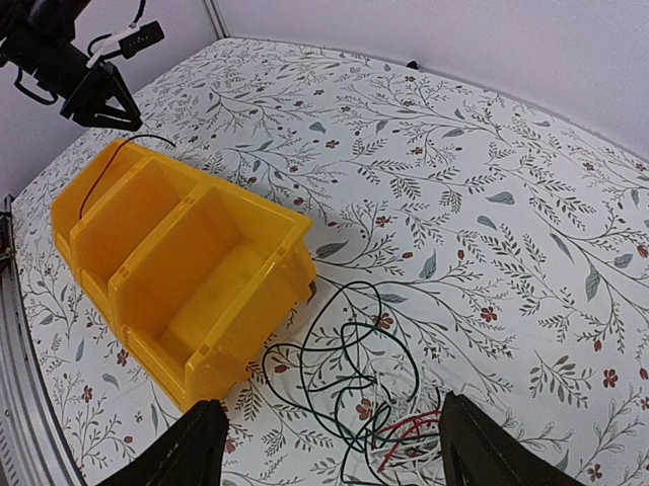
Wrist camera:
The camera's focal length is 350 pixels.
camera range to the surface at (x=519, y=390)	0.222 m.
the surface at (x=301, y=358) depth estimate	0.273 m.
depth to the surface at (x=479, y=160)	0.367 m.
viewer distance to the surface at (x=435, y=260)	0.304 m.
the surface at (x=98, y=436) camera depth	0.253 m.
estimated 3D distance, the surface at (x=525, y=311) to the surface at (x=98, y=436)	0.417 m.
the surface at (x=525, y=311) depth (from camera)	0.257 m.
